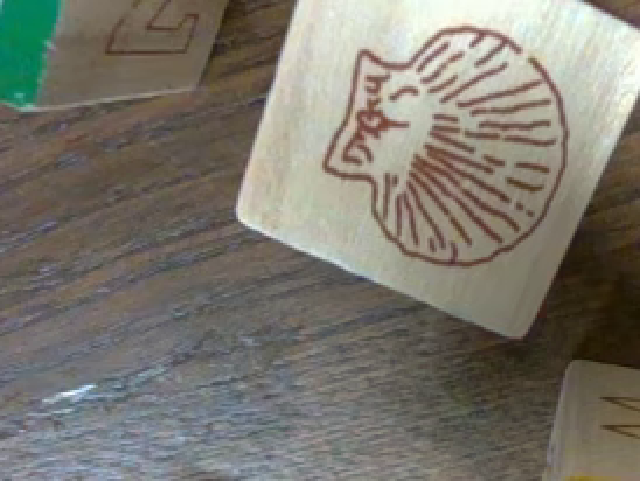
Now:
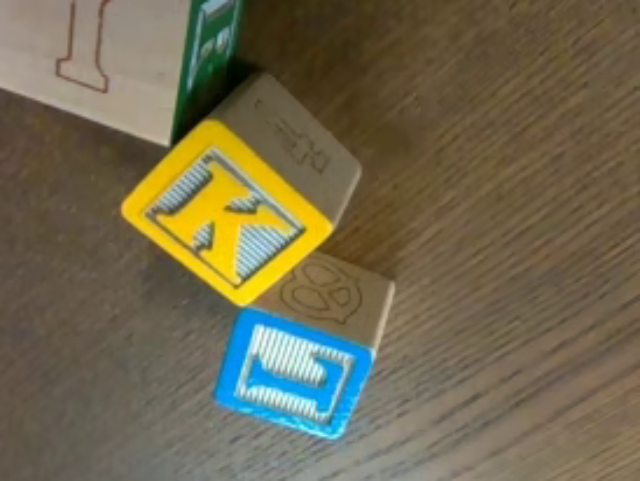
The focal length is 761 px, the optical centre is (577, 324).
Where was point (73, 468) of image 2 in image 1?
out of view
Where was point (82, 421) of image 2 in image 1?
out of view
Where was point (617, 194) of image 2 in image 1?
out of view
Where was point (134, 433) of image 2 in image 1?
out of view
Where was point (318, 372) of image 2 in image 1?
out of view
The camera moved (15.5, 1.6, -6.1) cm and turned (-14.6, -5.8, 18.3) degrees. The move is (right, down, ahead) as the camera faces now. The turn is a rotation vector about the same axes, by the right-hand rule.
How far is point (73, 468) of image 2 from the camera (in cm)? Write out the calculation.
In image 1: out of view, so can't triangulate
Depth ≈ 22.4 cm
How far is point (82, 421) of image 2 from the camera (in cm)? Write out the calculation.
In image 1: out of view, so can't triangulate
Depth ≈ 21.4 cm
